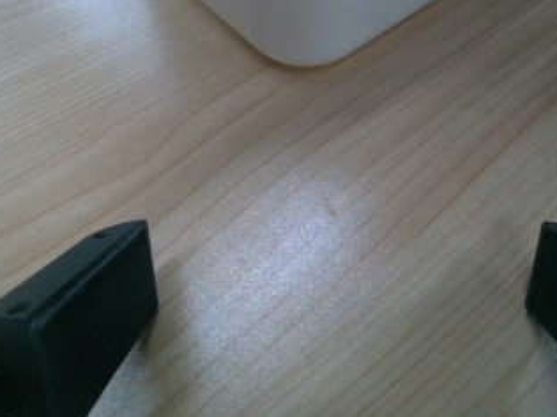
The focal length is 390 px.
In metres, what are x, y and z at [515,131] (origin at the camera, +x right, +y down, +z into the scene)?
(0.075, -0.024, 0.116)

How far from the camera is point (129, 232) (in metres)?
0.08

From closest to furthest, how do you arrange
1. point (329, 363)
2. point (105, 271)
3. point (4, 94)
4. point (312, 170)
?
1. point (105, 271)
2. point (329, 363)
3. point (312, 170)
4. point (4, 94)

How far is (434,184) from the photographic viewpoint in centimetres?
11.0

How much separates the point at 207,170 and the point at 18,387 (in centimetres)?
7.4

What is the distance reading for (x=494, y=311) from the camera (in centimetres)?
9.3

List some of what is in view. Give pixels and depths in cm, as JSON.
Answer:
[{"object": "white plastic tub", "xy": [317, 29], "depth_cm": 11.3}]

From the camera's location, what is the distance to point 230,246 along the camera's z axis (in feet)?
0.35

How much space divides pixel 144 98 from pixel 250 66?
3.8cm

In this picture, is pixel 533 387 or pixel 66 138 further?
pixel 66 138

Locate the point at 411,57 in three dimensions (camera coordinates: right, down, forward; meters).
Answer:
(0.047, -0.054, 0.133)

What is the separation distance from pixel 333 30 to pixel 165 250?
0.08 metres

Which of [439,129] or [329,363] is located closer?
[329,363]

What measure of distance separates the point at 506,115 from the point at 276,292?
93 mm

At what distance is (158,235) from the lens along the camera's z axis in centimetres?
10.9

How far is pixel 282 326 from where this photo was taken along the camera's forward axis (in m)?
0.10

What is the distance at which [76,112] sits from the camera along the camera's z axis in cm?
13.1

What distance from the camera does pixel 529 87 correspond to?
0.12 m
